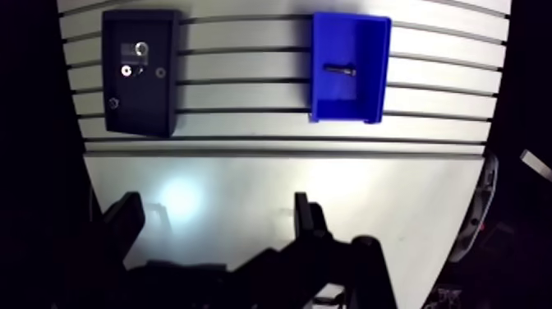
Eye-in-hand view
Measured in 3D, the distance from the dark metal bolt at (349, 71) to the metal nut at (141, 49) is thirty-three centimetres.
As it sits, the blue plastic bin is eight centimetres tall.
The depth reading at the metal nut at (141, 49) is forty-five centimetres.
